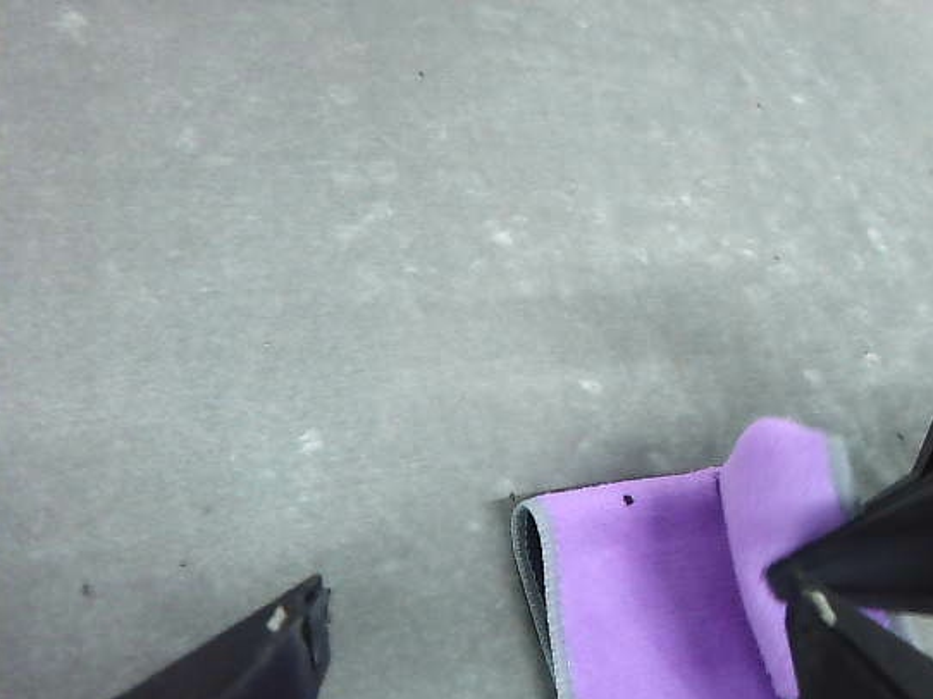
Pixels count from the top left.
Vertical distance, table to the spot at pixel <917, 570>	110 millimeters.
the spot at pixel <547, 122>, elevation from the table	0 millimeters.
